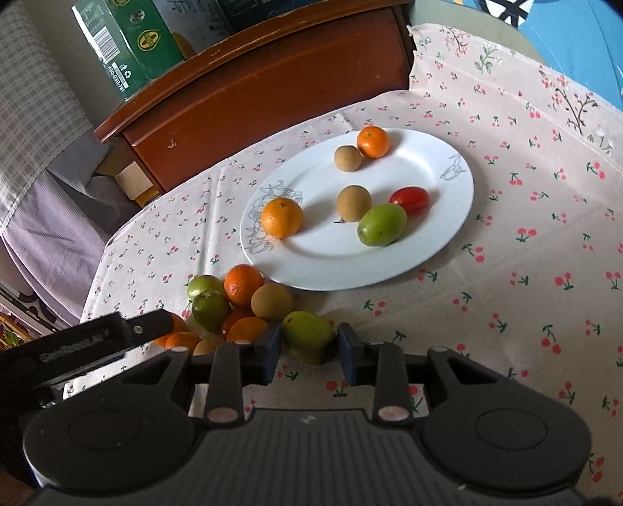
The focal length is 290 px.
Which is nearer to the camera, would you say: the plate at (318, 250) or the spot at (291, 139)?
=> The plate at (318, 250)
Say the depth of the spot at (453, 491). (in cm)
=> 3.3cm
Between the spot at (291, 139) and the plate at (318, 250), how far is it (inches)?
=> 8.9in
